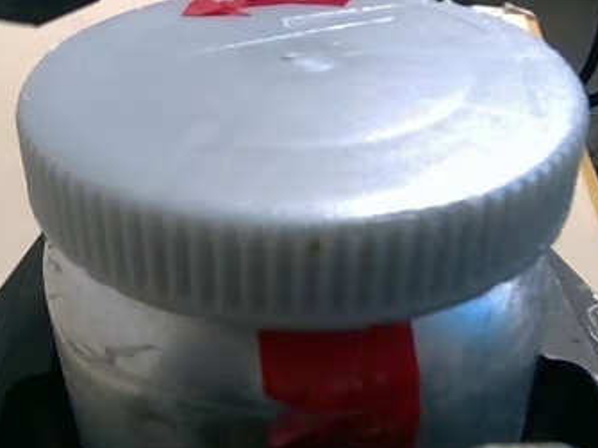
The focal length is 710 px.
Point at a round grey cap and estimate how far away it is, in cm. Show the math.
Pixel: (304, 157)
Endpoints: (24, 157), (581, 157)
Size in pixels = 581 - 24 = 557 px
Real size ~ 5.5 cm
Distance = focal length * real size / size in pixels = 710 * 5.5 / 557 = 7.0 cm
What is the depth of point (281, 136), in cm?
6.9
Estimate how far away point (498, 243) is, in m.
0.063
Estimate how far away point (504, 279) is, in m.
0.066
